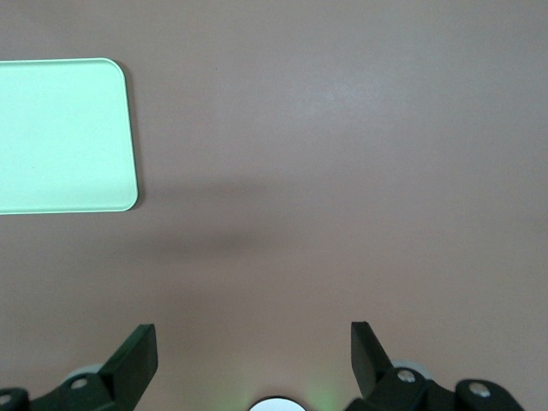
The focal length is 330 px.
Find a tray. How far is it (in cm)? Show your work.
Location: (67, 162)
Edges: (65, 60), (69, 211)
Size in the image = √((69 - 65)² + (211 - 60)²) = 151 px
Actual size ≈ 26.7 cm
Distance from the camera = focal length × actual size / size in the image = 330 × 26.7 / 151 = 58.4 cm
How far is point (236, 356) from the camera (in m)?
0.678
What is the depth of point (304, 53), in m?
0.554
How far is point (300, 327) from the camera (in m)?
0.661
